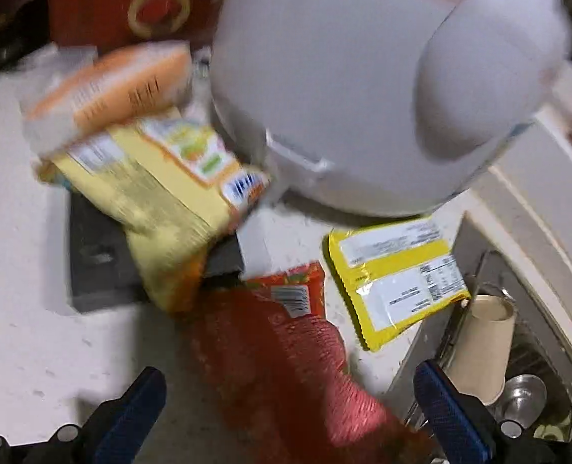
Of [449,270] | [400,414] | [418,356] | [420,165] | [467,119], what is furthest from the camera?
[449,270]

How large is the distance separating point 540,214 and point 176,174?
36.0 cm

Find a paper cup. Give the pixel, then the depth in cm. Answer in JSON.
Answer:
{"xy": [483, 340], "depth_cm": 20.0}

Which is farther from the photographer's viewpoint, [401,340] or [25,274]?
[401,340]

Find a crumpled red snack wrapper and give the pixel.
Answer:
(287, 365)

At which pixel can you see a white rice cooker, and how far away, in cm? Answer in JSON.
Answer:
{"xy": [383, 69], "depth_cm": 9.8}

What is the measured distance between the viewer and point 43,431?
0.095 m

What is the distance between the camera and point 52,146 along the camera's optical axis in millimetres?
143

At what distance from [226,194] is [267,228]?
6.4 cm

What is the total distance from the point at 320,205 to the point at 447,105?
12.7 centimetres

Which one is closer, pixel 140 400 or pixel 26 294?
pixel 140 400

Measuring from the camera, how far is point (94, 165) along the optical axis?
118 millimetres

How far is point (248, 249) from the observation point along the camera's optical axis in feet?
0.588

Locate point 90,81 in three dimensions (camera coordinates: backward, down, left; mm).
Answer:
(-161, -108, 130)

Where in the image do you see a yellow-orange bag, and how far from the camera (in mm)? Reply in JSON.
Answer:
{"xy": [167, 190], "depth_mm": 124}

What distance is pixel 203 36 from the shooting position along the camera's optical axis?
26.8 cm

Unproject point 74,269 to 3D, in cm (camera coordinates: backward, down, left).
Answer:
(-12.9, 1.5, 10.7)

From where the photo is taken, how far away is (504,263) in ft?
0.873

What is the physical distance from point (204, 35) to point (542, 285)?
0.471 meters

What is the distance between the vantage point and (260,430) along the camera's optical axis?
96 mm

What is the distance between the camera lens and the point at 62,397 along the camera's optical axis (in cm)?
10.9

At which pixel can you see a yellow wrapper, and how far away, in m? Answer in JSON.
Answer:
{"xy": [398, 280], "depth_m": 0.185}
